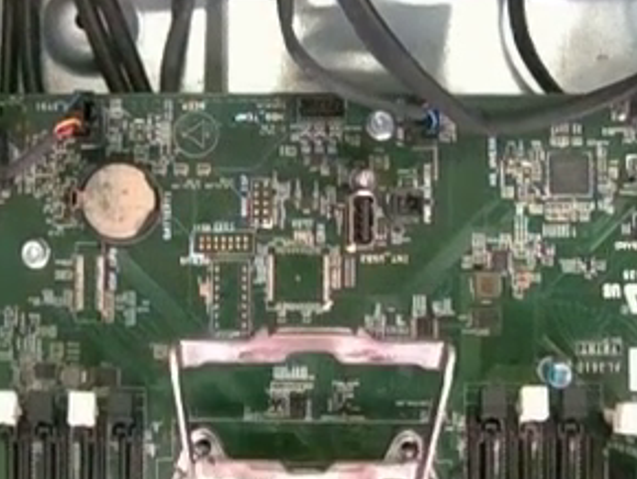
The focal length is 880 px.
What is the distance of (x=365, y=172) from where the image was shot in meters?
0.229

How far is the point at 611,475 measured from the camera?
22.7cm

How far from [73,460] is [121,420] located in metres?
0.022

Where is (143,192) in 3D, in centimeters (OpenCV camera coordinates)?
(-4.7, -1.3, 23.1)

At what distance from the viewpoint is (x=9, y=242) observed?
23.5 centimetres

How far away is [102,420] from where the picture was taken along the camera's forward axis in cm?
22.7

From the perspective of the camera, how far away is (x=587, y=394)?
0.238m

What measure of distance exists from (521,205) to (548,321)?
32mm

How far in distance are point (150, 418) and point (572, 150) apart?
136 mm

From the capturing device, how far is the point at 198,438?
0.234m

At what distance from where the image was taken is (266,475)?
0.746 ft

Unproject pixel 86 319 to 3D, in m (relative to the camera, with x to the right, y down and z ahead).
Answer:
(-0.063, 0.022, 0.235)

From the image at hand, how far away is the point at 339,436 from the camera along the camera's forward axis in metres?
0.237

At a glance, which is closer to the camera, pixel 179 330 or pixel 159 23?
pixel 179 330

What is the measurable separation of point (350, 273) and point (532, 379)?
57mm

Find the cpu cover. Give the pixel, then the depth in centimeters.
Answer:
(313,346), 23.3 centimeters
